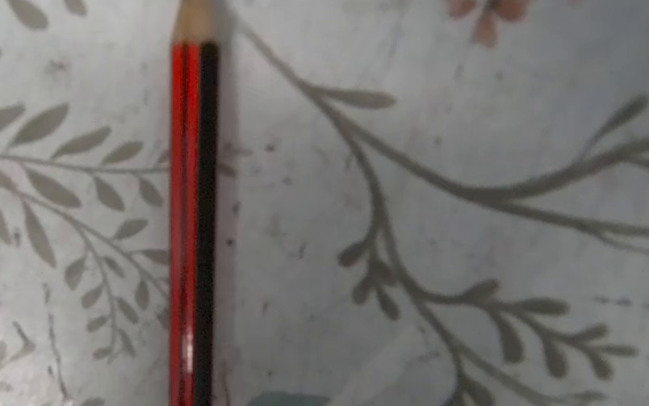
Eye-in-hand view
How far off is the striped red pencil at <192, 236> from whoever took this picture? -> 8.0 centimeters
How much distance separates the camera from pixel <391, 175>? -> 8.7 centimeters
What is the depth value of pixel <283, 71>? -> 8.2 centimeters
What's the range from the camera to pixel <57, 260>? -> 7.9 centimeters
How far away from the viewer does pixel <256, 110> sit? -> 8.2 centimeters
